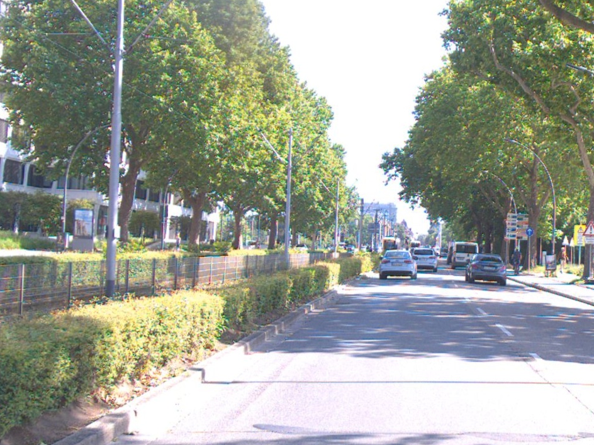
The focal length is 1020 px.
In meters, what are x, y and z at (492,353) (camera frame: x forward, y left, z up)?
(15.30, -2.98, -1.91)

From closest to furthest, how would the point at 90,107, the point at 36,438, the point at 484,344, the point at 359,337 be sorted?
the point at 36,438, the point at 484,344, the point at 359,337, the point at 90,107

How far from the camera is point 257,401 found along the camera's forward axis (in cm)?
1059

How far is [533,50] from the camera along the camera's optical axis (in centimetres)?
4091

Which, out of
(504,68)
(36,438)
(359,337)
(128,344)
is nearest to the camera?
(36,438)

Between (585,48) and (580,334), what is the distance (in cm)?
2296

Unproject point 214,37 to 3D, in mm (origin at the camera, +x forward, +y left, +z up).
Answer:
(74482, 5793, 12639)

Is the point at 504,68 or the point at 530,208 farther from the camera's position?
the point at 530,208

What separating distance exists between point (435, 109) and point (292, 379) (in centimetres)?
6224

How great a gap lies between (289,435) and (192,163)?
2810 inches

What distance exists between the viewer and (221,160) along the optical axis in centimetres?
7594

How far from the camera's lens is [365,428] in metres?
8.82

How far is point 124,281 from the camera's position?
24.0 metres

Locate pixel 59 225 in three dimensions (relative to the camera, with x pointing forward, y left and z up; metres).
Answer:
(79.42, 17.68, -0.23)

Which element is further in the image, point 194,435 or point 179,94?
point 179,94

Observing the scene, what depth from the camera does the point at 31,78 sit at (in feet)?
232

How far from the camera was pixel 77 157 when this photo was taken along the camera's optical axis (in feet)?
251

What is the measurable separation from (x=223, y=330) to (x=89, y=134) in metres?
60.7

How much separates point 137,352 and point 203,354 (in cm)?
290

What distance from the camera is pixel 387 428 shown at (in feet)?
29.3

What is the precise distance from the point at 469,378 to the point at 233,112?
64.1 meters

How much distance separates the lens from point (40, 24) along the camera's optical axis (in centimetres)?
7248
